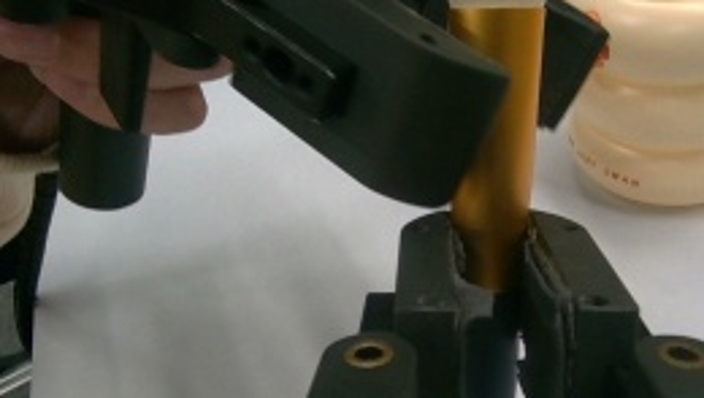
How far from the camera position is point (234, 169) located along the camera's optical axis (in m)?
0.401

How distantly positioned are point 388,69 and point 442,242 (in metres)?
0.026

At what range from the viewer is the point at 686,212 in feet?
0.836

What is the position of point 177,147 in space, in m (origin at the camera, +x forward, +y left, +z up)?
(0.442, 0.122, 0.036)

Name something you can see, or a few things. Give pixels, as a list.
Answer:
- brush (507, 112)

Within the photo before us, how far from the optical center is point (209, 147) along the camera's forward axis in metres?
0.429

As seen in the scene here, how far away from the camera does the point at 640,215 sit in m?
0.262

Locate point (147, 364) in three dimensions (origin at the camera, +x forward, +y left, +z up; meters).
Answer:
(0.293, 0.097, -0.080)

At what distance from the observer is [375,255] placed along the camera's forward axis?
0.300 meters

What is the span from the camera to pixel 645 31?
0.209m

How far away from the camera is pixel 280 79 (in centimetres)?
8.6

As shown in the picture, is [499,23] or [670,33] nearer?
[499,23]

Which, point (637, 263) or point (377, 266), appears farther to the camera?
point (377, 266)

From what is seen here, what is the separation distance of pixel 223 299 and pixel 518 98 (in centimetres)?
25.7

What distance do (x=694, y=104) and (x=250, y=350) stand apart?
22.0 cm

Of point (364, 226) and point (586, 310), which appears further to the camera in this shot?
point (364, 226)

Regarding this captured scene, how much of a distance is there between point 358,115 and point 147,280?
0.289 m

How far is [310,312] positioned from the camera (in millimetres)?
284
